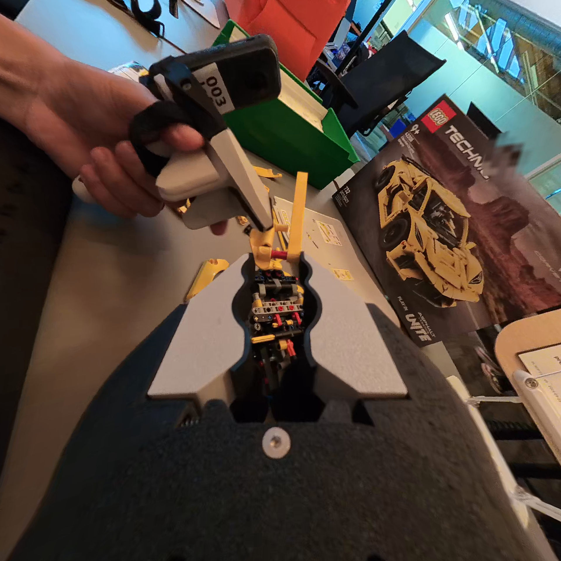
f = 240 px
| the spot at [261, 77] z-depth | 20.8 centimeters. |
| point-to-point distance the spot at [548, 306]–the spot at [55, 378] | 55.0 centimeters. |
| farther from camera (the spot at [542, 249] vs the spot at [214, 180]) | The spot at [542, 249]. |
| measured depth of the spot at [137, 353] | 7.4 centimeters. |
| measured depth of the spot at [55, 378] | 14.6 centimeters. |
| range the spot at [137, 353] to the spot at [261, 77] | 24.4 centimeters. |
